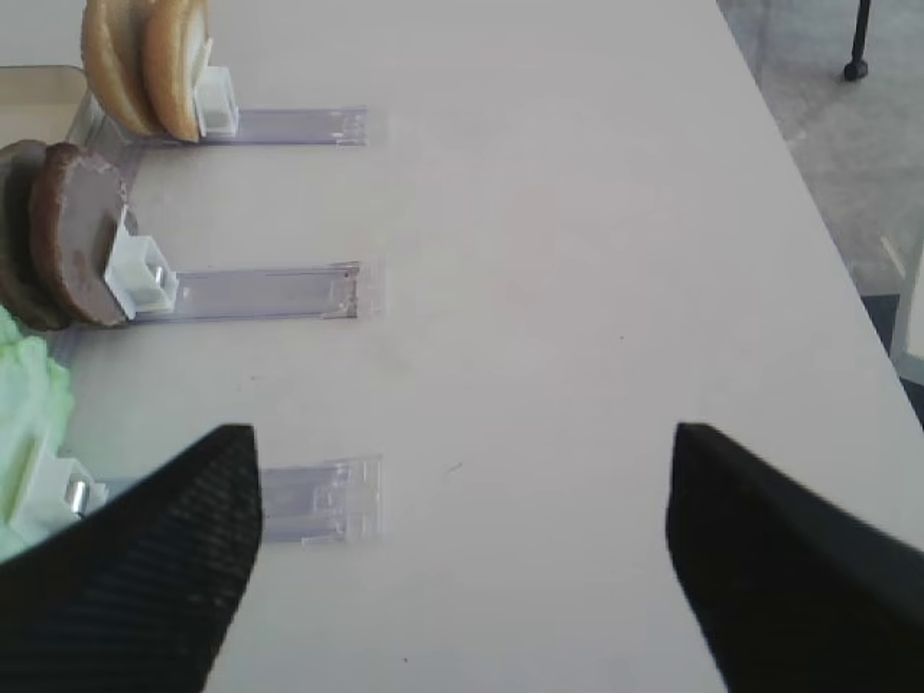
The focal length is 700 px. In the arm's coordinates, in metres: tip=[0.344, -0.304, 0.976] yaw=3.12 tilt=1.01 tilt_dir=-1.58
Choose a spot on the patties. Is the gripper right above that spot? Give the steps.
Patties: at (72, 238)
Going straight down, the gripper lands at: (464, 671)
Gap right in the picture: about -0.156 m
Gap up in the picture: about 0.143 m
Picture right, in the arm's axes = (cos(yaw), sin(yaw)) = (cos(3.12), sin(3.12)) = (-1.000, 0.022)
Picture up, in the arm's axes = (-sin(yaw), cos(yaw)) = (-0.022, -1.000)
Move = gap right * picture right + gap up * picture up = -0.156 * (-1.000, 0.022) + 0.143 * (-0.022, -1.000) = (0.153, -0.146) m
New position = tip + move = (0.344, -0.304) + (0.153, -0.146) = (0.497, -0.450) m
Distance to move = sqrt(0.153^2 + (-0.146)^2) = 0.211 m
Lined up (within 0.02 m)? 0.211 >= 0.02, so no
